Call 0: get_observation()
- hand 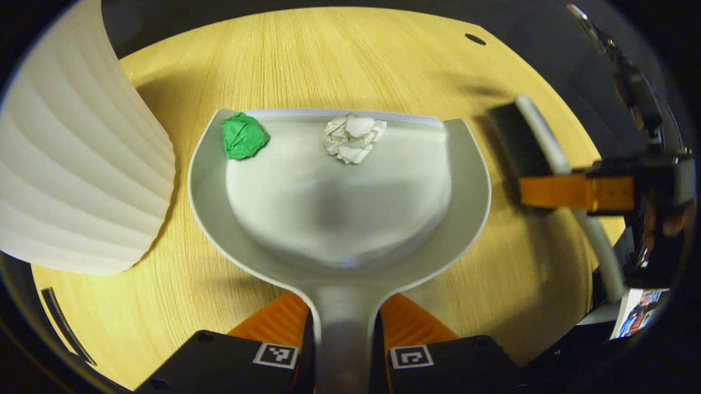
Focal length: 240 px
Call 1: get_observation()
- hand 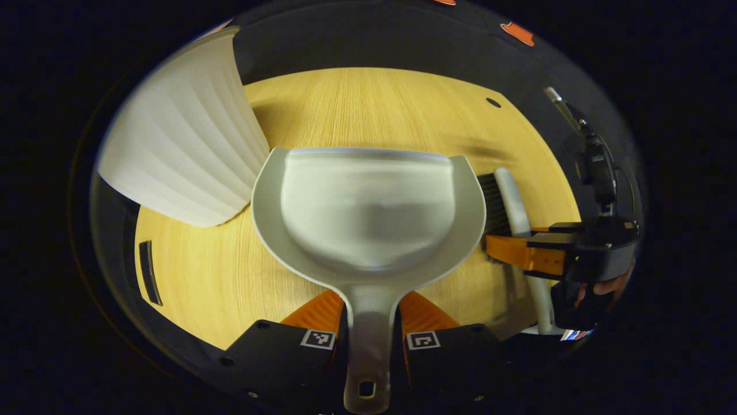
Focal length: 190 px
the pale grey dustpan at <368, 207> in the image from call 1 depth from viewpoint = 17.0 centimetres
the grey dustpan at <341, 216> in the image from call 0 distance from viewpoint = 17.3 centimetres
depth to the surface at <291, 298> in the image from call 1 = 16.1 centimetres
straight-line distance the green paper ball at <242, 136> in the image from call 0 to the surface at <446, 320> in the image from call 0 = 24.2 centimetres
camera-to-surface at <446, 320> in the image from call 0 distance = 17.1 centimetres
